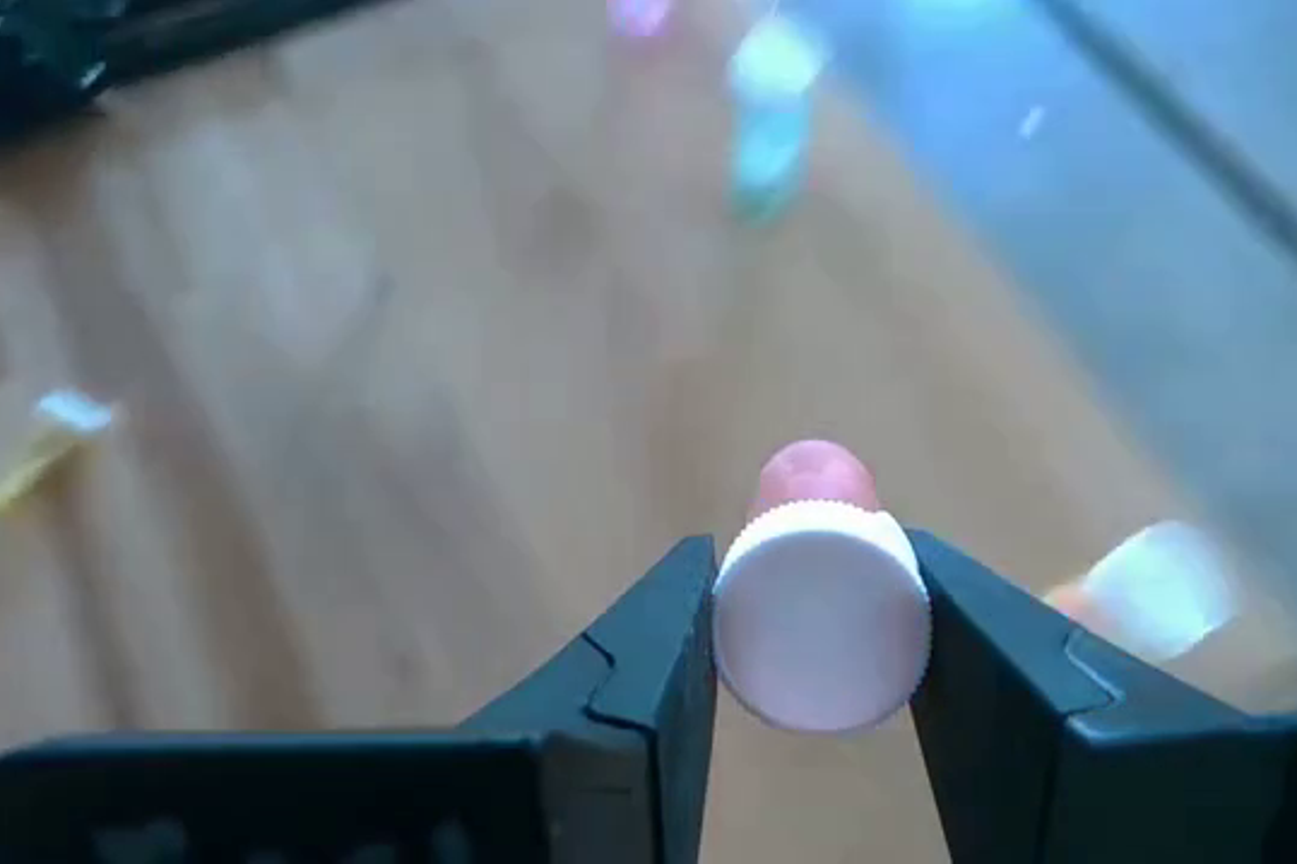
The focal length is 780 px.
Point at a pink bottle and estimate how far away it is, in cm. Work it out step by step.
Location: (816, 590)
Endpoints: (713, 587), (922, 587)
Apparent size = 922 - 713 = 209 px
True size ~ 2.4 cm
Distance from the camera = focal length * true size / apparent size = 780 * 2.4 / 209 = 9.0 cm
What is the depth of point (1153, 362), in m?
1.441
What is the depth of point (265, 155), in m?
0.481
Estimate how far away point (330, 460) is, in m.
0.405
